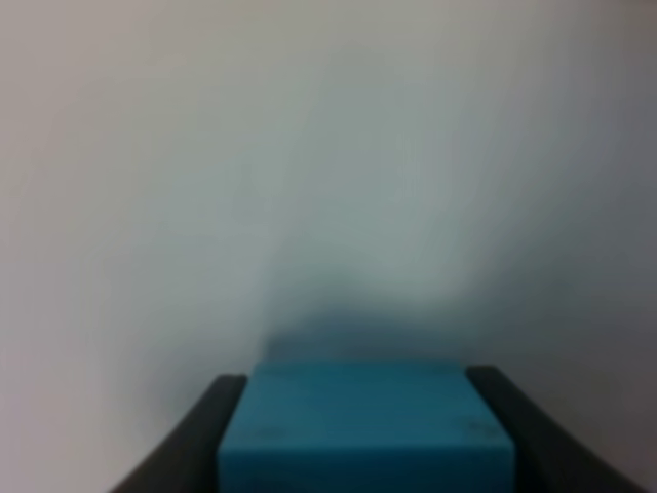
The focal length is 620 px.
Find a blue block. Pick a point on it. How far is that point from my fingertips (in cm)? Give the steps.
Where the fingertips would meet: at (350, 409), depth ≈ 12.0 cm
Blue block: at (315, 426), depth ≈ 10.8 cm
Ahead = object depth - fingertip depth = 10.8 - 12.0 = -1.2 cm
Right of the fingertips ≈ -0.7 cm
Down from the fingertips ≈ 0.0 cm
Distance = √(ahead² + right² + down²) = √((-1.2)² + (-0.7)² + 0.0²) = 1.4 cm
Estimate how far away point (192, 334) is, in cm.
14.5
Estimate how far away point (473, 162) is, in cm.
12.9
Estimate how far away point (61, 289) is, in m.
0.150
